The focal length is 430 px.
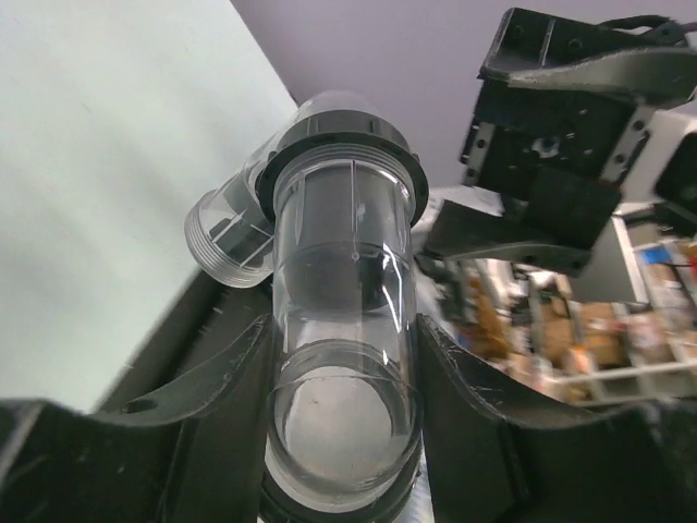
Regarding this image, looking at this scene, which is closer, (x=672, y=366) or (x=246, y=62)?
(x=246, y=62)

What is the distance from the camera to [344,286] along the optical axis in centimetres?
12.8

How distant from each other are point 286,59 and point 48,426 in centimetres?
76.0

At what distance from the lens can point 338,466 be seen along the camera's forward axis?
0.369 ft

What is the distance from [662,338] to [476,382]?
14.359 feet

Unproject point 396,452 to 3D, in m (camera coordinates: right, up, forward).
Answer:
(0.013, -0.050, 0.113)

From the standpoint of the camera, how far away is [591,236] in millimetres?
214

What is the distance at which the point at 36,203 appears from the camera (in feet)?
1.03

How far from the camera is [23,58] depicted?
33.5cm

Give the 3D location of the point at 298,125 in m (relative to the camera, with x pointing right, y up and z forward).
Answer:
(-0.019, 0.053, 0.161)

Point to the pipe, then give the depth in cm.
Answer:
(343,327), 12.1 cm

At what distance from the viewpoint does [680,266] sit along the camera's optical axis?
3.43 m

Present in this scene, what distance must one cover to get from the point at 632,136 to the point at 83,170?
38.6 centimetres

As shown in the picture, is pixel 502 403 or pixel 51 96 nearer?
pixel 502 403

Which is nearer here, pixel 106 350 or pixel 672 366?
pixel 106 350

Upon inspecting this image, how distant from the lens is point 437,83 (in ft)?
2.27

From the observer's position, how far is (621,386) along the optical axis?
3650mm

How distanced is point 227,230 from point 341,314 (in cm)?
11.5
